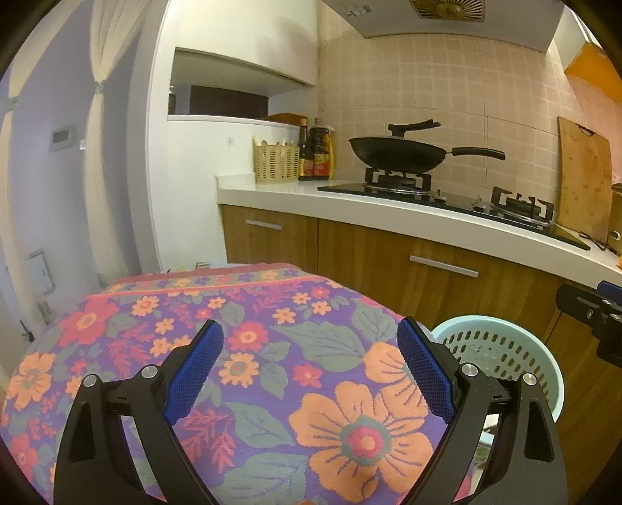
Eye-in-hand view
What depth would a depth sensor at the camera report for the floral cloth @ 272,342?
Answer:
24.8 centimeters
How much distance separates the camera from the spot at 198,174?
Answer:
66.5 centimeters
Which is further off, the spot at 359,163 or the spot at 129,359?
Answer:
The spot at 359,163
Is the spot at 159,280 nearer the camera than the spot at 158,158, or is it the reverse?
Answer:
The spot at 159,280
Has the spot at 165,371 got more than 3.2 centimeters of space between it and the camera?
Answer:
Yep
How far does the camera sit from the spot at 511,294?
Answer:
33.6 centimeters
